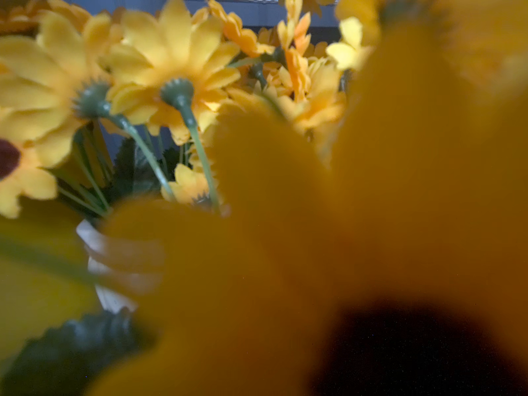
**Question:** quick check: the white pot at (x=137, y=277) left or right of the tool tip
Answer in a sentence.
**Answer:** Relative to my fingers, the white pot is on my left.

